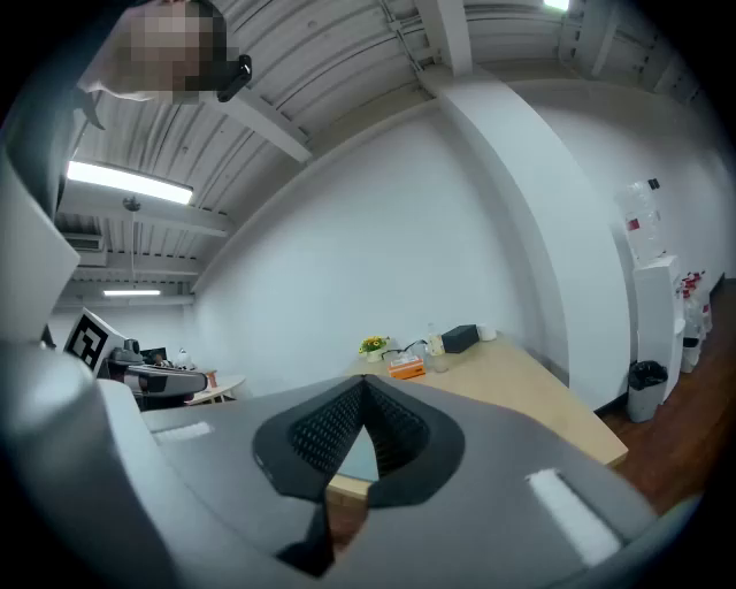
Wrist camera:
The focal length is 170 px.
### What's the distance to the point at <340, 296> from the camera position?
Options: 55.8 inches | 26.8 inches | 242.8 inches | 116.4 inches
55.8 inches

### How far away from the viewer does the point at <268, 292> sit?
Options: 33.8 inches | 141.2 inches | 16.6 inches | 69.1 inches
69.1 inches

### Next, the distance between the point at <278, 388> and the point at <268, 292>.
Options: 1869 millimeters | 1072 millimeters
1072 millimeters

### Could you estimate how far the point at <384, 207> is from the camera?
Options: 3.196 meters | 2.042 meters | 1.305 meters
1.305 meters

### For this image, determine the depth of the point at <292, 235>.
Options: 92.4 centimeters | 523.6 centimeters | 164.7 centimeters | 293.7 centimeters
164.7 centimeters

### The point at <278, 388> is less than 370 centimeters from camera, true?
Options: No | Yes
Yes

